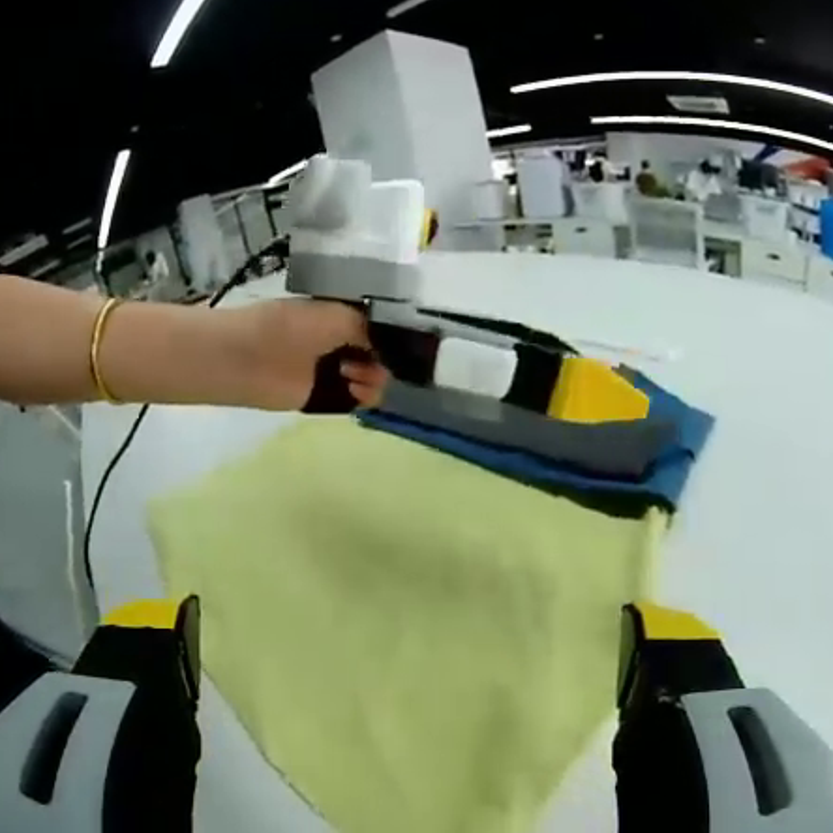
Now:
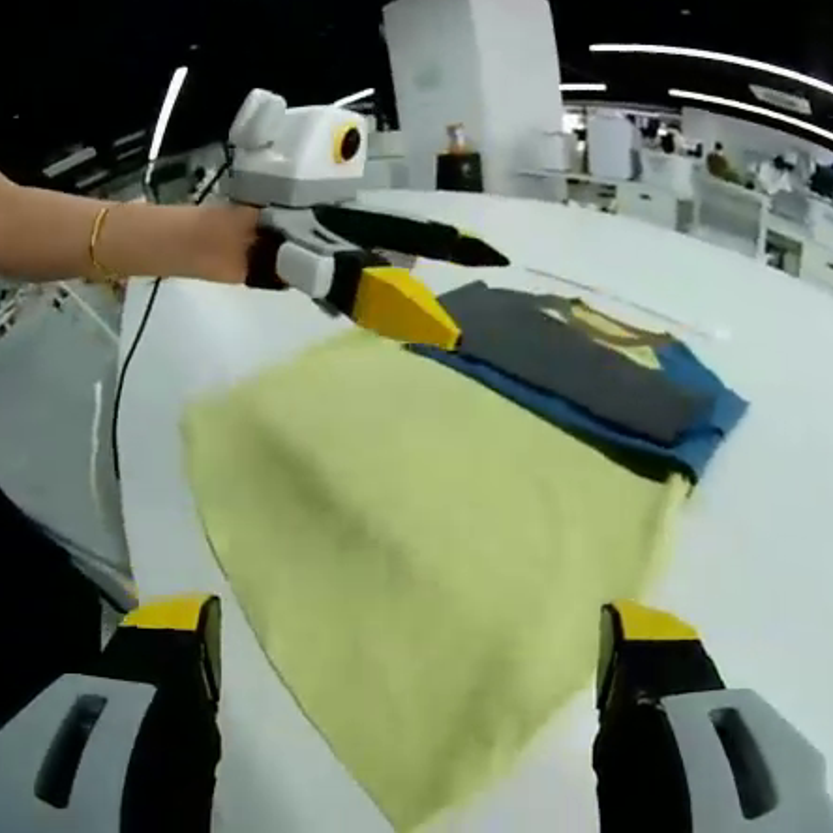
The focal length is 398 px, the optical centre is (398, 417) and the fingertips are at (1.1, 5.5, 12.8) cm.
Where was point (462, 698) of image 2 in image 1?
[468, 762]
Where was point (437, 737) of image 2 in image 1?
[446, 805]
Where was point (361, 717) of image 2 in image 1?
[366, 795]
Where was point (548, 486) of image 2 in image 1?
[523, 540]
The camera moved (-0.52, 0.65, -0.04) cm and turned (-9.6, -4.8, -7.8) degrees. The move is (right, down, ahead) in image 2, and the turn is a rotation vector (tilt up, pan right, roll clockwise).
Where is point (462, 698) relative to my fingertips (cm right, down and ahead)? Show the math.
Match in image 1: (468, 762)
Lens distortion: too large to triangulate
Estimated depth ~ 13.7 cm
Right of the camera ~ 2.7 cm
Down from the camera ~ 12.0 cm
Offset = (right, down, depth) - fingertips = (2.7, 12.0, 13.7) - (1.1, 5.5, 12.8) = (1.6, 6.5, 0.9) cm
Is that point where the fingertips would close? no
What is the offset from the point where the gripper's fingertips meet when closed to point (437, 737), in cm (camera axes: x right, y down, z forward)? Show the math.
Match in image 1: (446, 805)
Lens distortion: too large to triangulate
Estimated depth ~ 12.6 cm
Right of the camera ~ 1.6 cm
Down from the camera ~ 13.3 cm
Offset = (right, down, depth) - fingertips = (1.6, 13.3, 12.6) - (1.1, 5.5, 12.8) = (0.5, 7.8, -0.2) cm
Is that point where the fingertips would close? no
